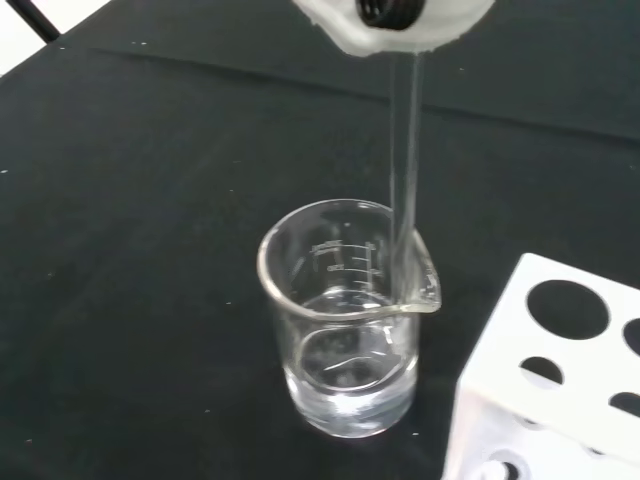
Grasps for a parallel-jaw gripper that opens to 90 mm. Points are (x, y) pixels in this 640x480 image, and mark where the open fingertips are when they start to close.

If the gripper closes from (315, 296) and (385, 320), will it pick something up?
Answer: No

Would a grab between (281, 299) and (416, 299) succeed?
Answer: No

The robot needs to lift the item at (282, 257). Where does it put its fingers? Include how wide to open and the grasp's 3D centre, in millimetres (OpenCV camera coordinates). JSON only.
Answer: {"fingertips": [[245, 307], [452, 291]], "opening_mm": 90, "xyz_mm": [11, 26, 265]}

